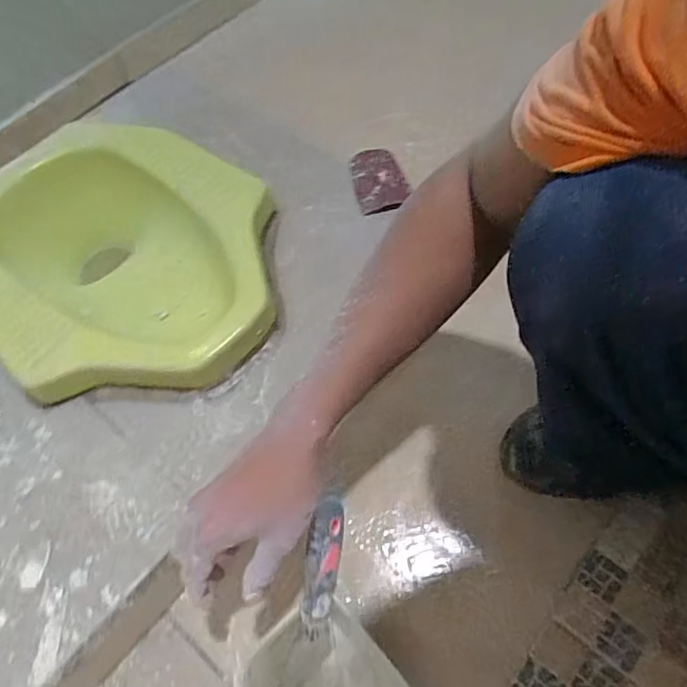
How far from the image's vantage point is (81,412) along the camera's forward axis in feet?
2.051

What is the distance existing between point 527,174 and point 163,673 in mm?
567

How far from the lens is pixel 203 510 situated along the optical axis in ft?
1.342

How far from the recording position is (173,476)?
585 millimetres

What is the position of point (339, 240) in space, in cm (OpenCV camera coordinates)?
(-0.5, -13.3, 73.0)

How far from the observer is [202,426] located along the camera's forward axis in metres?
0.606

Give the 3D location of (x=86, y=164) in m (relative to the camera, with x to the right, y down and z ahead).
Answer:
(-0.361, -0.252, 0.792)

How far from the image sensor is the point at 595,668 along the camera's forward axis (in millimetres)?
545

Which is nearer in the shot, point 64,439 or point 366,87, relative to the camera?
point 64,439

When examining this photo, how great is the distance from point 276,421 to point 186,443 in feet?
0.696

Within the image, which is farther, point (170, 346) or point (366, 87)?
point (366, 87)

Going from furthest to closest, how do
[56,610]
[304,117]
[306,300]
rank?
1. [304,117]
2. [306,300]
3. [56,610]

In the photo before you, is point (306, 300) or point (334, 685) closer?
point (334, 685)

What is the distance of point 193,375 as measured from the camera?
613 mm

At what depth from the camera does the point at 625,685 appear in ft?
1.754

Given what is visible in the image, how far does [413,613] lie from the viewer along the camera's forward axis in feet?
1.876

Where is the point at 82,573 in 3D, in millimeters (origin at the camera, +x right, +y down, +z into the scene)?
(-252, 222, 545)

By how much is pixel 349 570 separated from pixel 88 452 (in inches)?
12.02

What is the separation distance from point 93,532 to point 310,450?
299 millimetres

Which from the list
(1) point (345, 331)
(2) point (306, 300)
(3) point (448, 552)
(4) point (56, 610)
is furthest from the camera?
(2) point (306, 300)

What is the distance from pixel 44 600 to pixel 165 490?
0.471 feet

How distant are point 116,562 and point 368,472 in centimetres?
27.4

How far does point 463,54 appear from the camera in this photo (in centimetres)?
93.6
